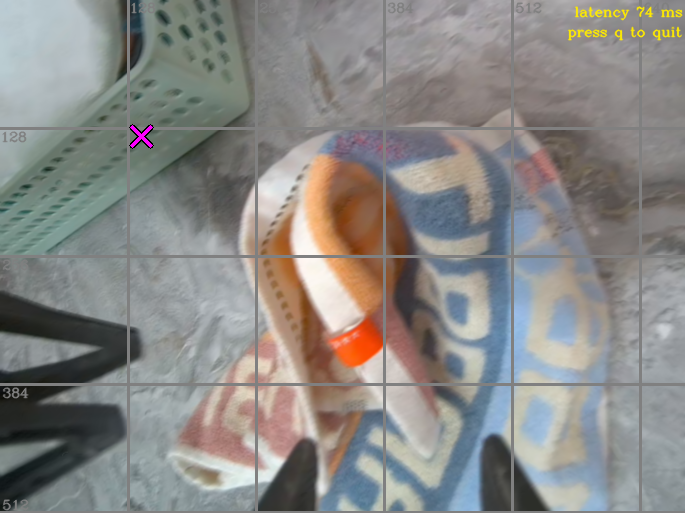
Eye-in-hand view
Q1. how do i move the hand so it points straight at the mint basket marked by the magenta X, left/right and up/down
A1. left by 0.172 m; up by 0.010 m

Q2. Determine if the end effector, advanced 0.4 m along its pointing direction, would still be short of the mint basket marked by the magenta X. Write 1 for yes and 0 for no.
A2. 0

